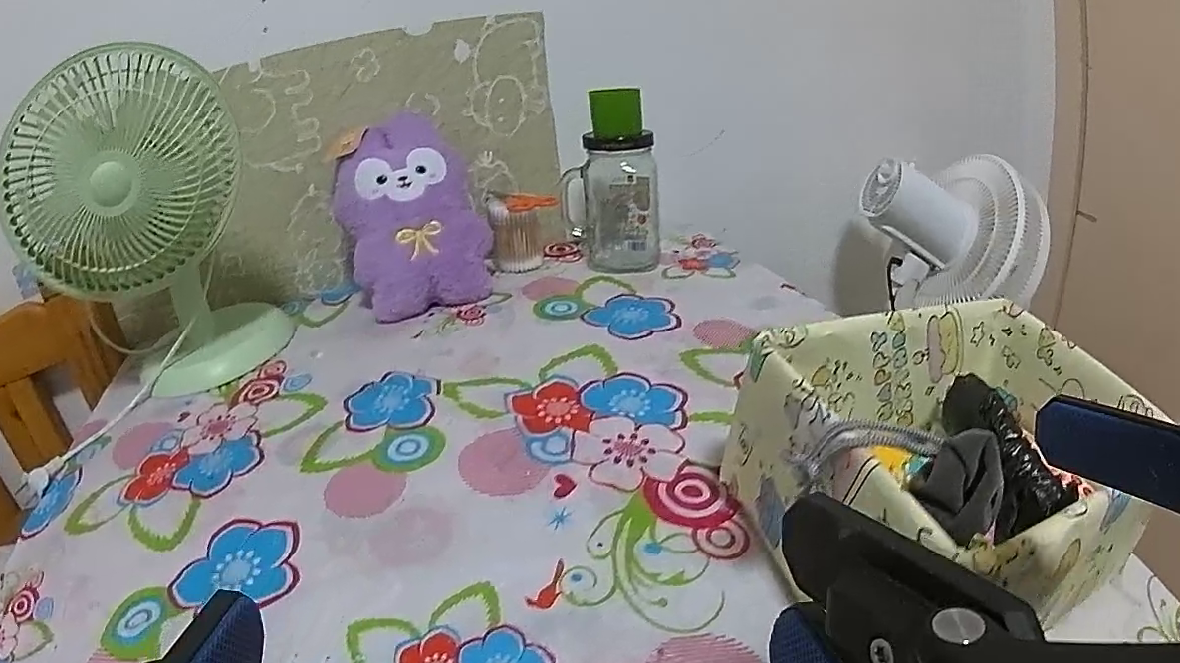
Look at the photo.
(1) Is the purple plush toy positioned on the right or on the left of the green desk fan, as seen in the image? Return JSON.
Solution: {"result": "right"}
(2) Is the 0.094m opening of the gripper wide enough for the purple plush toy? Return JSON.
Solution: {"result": false}
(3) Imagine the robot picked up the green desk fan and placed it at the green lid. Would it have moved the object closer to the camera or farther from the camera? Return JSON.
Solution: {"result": "farther"}
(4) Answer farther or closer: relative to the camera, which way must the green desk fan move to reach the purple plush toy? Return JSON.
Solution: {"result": "farther"}
